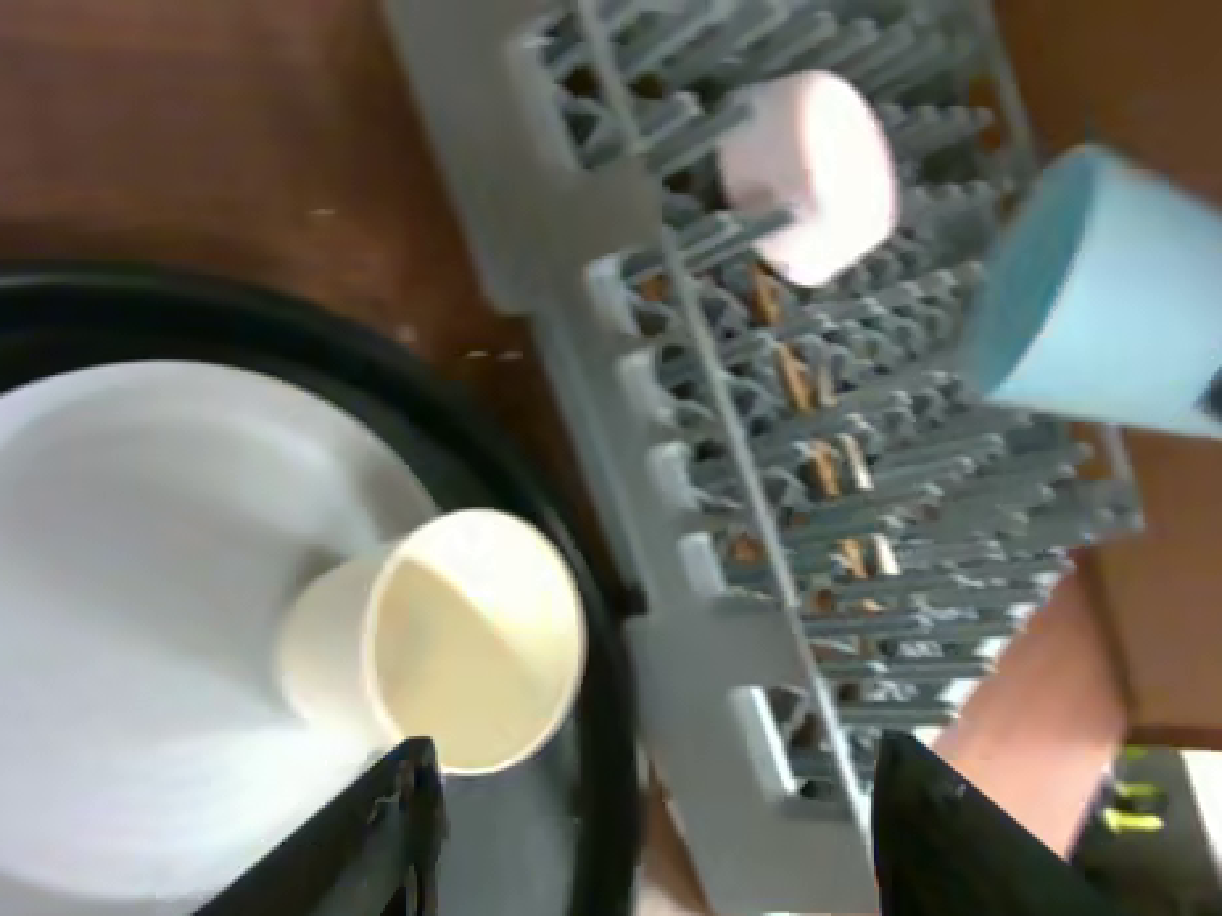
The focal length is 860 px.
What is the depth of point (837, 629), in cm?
47.4
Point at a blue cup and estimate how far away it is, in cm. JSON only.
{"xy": [1136, 291], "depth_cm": 23.5}
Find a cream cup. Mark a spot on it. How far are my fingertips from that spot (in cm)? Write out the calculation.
Where the fingertips would meet: at (655, 780), depth ≈ 9.5 cm
Cream cup: at (452, 648), depth ≈ 30.6 cm
Ahead = object depth - fingertip depth = 30.6 - 9.5 = 21.1 cm
Right of the fingertips ≈ -7.5 cm
Down from the fingertips ≈ 2.7 cm
Distance = sqrt(ahead^2 + right^2 + down^2) = sqrt(21.1^2 + (-7.5)^2 + 2.7^2) = 22.6 cm
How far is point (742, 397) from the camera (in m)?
0.493
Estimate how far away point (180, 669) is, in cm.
27.1
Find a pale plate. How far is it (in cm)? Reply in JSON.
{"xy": [54, 608], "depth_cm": 25.0}
